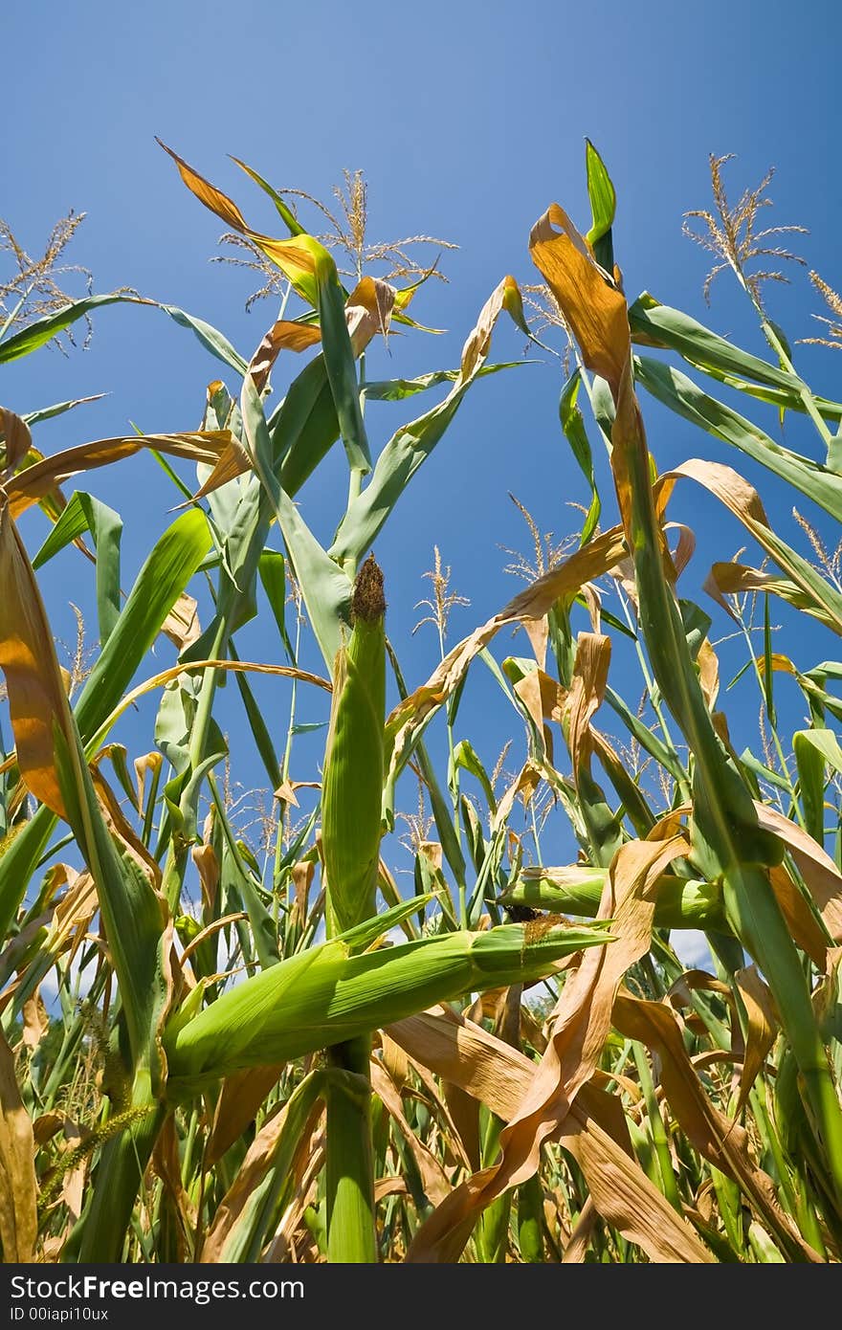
Operator: will need to grip the corn cob in husk at (357, 995), how wide is it
Robot: 2.2 inches
Operator: How long is the corn cob in husk at (357, 995)?
Robot: 10.2 inches
Operator: The orange-tinged leaf at (562, 1047) and the corn cob in husk at (357, 995): distance?
Robot: 6.8 inches
